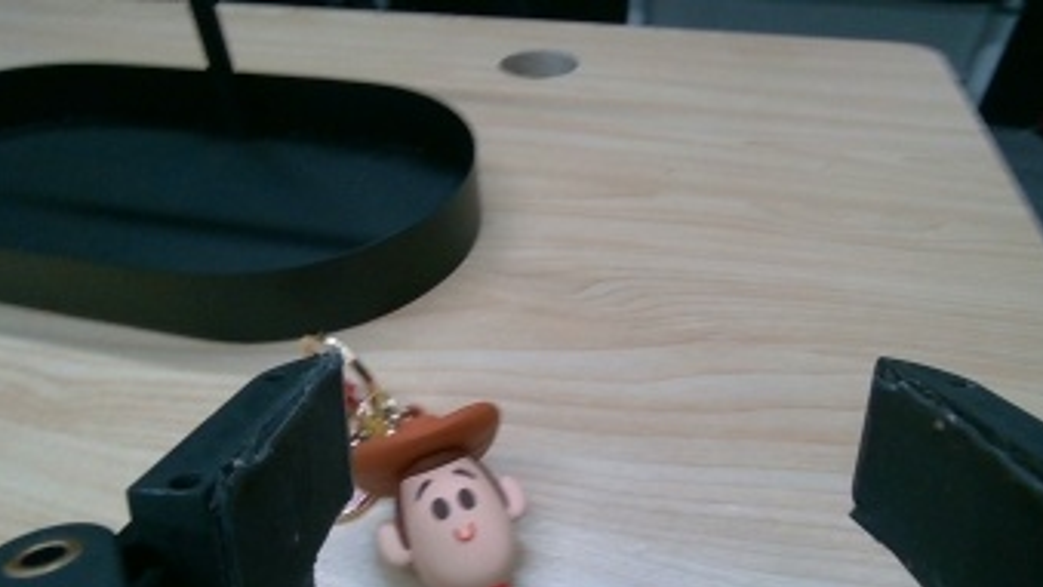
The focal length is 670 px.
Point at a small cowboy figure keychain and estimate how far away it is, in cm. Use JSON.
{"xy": [444, 536], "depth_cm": 14.8}
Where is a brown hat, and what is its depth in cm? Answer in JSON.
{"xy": [459, 431], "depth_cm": 15.8}
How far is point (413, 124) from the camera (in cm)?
31.3
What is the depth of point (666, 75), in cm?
40.4
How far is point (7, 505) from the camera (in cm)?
18.2
